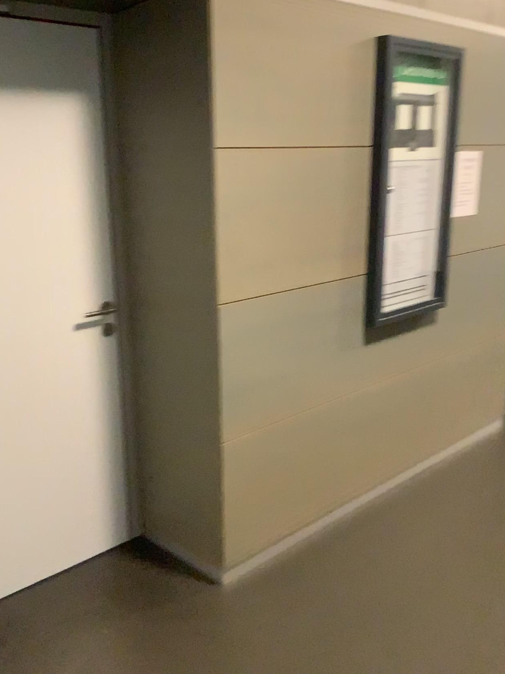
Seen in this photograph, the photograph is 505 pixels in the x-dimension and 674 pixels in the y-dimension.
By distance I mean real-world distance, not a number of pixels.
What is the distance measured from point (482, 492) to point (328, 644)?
128cm

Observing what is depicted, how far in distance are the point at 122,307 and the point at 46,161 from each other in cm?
58

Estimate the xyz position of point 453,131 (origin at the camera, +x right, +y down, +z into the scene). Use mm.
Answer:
(856, -877, 2730)

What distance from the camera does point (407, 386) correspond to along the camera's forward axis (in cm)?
302

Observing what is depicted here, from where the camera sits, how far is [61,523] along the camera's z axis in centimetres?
251

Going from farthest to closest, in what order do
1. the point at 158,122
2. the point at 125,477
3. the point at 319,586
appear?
1. the point at 125,477
2. the point at 319,586
3. the point at 158,122

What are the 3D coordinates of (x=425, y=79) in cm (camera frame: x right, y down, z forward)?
(71, -106, 262)

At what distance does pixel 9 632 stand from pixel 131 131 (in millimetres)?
1763

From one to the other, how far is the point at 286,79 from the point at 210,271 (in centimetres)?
70

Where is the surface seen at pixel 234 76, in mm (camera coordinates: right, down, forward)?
(-57, -818, 2010)

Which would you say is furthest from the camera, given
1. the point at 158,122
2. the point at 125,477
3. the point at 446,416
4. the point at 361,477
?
the point at 446,416

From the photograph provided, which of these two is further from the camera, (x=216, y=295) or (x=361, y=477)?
(x=361, y=477)

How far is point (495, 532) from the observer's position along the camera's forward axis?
2.77 metres

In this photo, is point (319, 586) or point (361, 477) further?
point (361, 477)

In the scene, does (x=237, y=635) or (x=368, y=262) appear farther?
(x=368, y=262)

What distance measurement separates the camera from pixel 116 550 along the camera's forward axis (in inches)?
105

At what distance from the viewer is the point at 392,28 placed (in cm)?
255

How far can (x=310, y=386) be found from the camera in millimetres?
2563

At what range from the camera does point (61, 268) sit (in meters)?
2.29

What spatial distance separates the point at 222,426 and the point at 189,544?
560mm

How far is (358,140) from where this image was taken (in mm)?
2412

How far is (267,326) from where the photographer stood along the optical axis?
2.37 meters

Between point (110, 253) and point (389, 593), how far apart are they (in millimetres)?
1621
